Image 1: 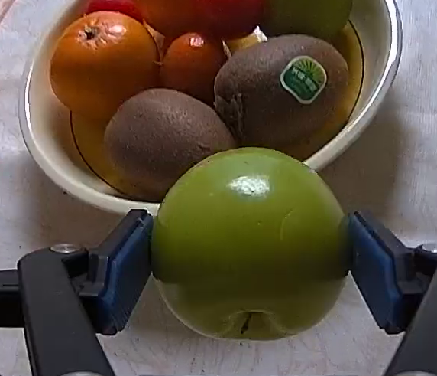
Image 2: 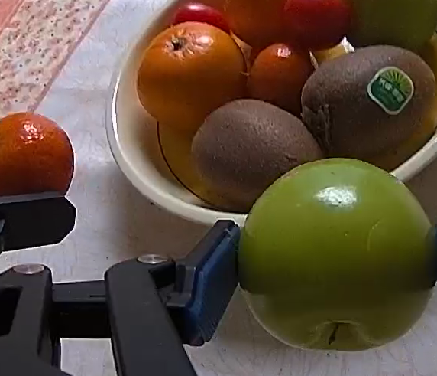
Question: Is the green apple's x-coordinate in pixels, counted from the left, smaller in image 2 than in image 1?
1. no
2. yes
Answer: 1

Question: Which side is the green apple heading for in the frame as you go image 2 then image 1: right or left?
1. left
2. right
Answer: 1

